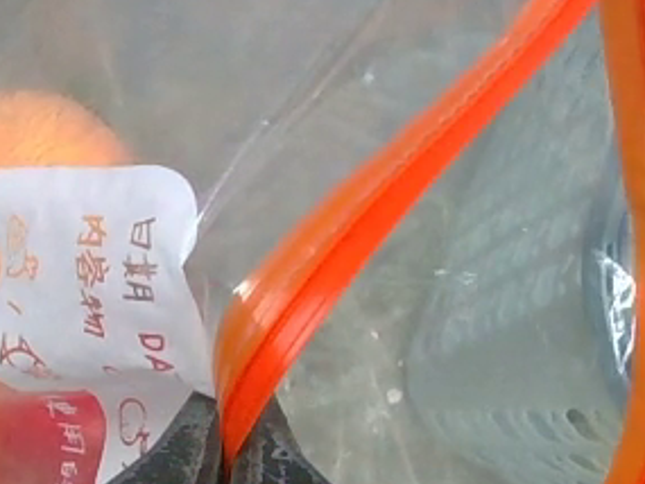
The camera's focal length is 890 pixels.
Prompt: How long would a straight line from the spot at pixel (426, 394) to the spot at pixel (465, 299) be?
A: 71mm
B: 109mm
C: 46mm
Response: C

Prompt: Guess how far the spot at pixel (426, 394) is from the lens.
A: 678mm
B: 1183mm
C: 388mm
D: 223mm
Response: C

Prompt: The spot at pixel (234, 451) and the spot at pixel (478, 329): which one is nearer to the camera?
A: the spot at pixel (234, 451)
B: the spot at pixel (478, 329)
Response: A

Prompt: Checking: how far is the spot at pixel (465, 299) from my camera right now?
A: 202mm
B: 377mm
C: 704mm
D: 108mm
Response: B

